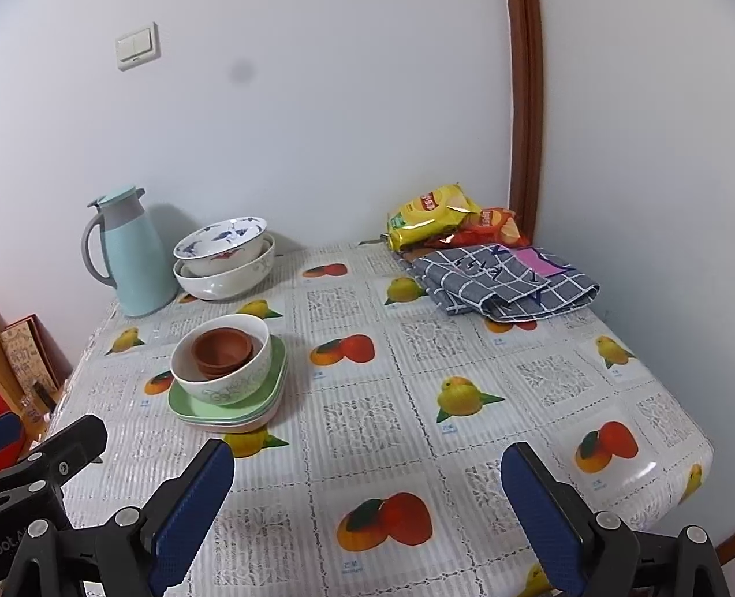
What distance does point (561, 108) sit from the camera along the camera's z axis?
0.607 m

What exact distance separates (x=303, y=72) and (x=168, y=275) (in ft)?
1.556

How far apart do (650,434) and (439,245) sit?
19.83 inches

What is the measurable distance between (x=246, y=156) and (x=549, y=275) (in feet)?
1.978

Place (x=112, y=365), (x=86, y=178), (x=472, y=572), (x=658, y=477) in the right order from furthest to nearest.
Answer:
(x=86, y=178), (x=112, y=365), (x=658, y=477), (x=472, y=572)

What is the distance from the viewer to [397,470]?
0.306 m

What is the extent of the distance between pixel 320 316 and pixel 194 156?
1.402 feet

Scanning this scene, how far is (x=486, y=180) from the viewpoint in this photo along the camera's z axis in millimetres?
791

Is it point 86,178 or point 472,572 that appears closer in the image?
point 472,572

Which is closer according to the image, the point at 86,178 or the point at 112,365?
the point at 112,365

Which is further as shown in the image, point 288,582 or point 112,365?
point 112,365

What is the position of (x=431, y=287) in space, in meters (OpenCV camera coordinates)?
(0.098, -0.017, 0.547)

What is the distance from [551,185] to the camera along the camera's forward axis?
28.28 inches

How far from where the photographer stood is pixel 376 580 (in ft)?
0.708

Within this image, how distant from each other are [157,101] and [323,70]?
0.330 meters

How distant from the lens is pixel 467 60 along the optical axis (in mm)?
637

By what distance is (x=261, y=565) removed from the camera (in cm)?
22.7

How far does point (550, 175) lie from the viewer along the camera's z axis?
70.9cm

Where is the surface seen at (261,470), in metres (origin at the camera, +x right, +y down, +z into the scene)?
(-0.106, 0.167, 0.312)

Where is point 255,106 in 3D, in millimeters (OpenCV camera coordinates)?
(-214, -382, 600)

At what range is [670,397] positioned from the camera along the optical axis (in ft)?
1.099

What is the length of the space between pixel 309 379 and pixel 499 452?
23.8 cm

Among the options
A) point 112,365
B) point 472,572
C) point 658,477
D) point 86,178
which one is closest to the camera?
point 472,572
